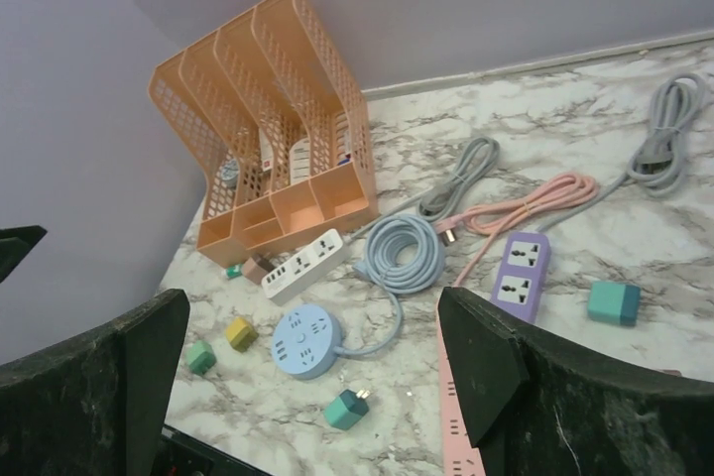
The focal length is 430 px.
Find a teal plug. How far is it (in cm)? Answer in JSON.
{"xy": [613, 297], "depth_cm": 46.4}
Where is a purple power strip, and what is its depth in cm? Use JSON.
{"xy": [519, 283], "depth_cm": 51.9}
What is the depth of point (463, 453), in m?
0.458
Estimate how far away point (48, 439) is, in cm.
7.4
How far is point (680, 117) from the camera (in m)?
0.535
